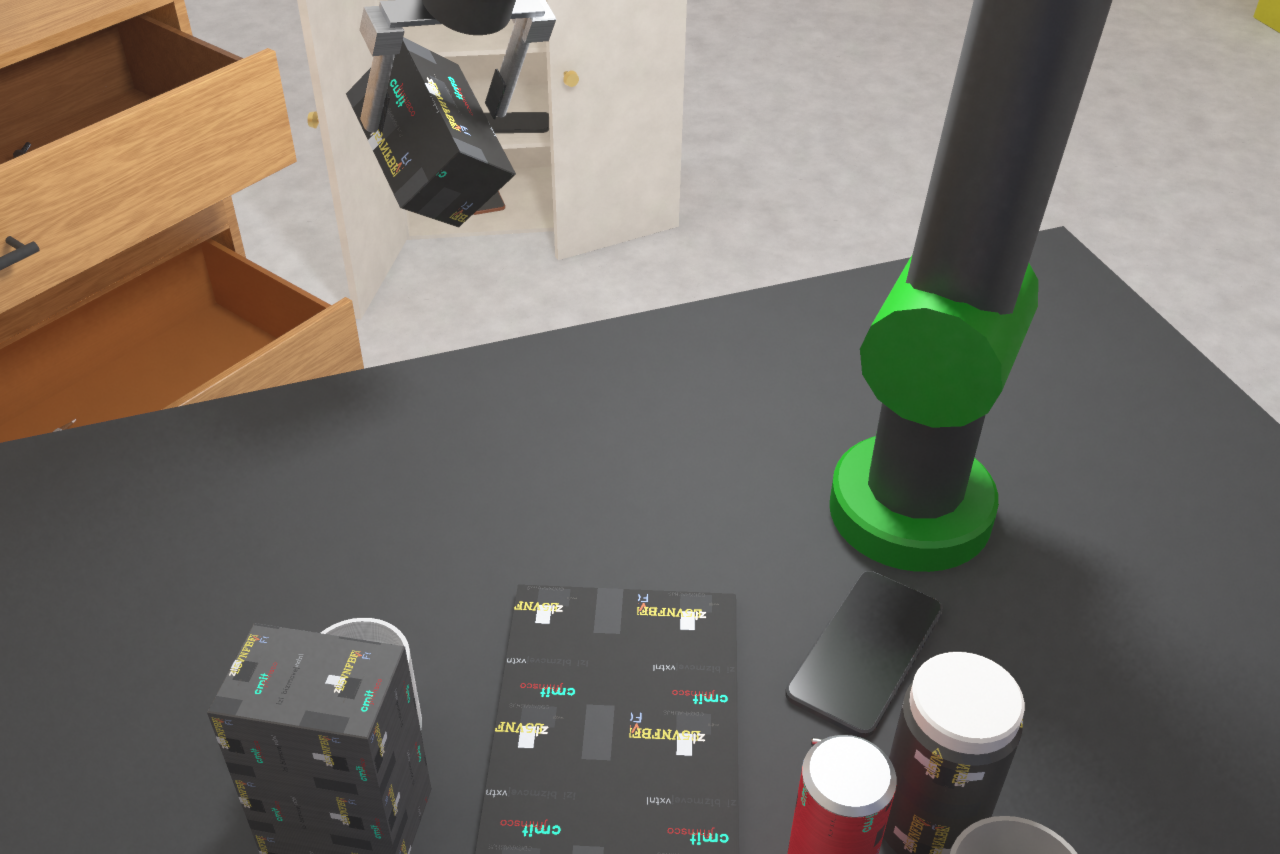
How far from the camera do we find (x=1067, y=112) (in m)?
0.758

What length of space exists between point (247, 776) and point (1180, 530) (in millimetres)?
747

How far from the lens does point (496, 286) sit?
2.366 m

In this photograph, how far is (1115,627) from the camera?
0.954m

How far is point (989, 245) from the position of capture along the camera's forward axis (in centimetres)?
81.5

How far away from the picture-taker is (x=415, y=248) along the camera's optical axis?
2458 millimetres

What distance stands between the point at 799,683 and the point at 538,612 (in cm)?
20.2

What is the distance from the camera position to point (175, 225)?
158.0cm

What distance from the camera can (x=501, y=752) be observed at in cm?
85.6

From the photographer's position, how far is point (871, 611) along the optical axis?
0.953m

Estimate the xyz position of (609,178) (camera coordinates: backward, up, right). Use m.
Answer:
(-2.365, 0.470, -0.058)

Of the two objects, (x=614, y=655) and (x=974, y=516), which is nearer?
(x=614, y=655)

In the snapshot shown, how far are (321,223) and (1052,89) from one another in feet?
6.562

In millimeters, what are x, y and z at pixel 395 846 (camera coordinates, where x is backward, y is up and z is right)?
(-775, -260, -151)

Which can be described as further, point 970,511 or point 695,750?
point 970,511

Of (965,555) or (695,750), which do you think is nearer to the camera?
(695,750)

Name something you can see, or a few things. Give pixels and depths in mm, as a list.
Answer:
- box [434, 138]: 973 mm

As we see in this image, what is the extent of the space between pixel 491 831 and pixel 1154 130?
2.566 metres
